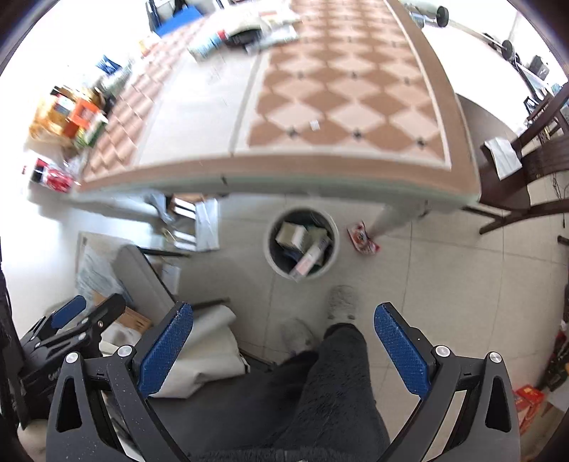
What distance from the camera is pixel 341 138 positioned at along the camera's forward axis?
23.6cm

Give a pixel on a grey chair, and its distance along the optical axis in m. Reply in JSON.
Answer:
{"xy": [142, 281], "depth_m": 0.676}

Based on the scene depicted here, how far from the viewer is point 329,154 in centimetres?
23.8

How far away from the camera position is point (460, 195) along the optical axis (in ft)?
0.63

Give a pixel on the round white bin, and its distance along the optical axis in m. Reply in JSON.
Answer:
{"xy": [273, 253], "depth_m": 0.794}

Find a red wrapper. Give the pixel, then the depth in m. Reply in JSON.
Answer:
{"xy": [363, 237], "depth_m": 0.913}

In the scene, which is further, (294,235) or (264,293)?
(264,293)

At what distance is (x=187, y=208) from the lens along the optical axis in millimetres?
1096

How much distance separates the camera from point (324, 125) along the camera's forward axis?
0.24 metres

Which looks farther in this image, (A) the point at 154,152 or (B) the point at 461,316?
(B) the point at 461,316

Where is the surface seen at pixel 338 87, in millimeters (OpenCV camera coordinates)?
(80, -218, 246)

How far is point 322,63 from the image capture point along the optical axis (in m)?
0.26

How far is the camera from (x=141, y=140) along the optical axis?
347 mm

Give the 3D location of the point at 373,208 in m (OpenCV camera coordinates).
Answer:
(0.420, -0.154, 0.928)

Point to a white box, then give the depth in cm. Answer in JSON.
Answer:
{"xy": [292, 235], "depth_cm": 77.7}

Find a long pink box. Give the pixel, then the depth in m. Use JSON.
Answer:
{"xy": [308, 259], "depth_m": 0.711}

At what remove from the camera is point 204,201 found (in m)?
1.14

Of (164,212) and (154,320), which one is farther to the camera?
(164,212)

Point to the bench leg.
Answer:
[386, 220]

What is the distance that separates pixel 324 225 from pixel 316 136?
55.1 centimetres

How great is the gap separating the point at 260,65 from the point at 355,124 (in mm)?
215

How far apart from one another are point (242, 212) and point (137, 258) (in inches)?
22.59

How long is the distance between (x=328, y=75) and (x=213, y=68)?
240 mm
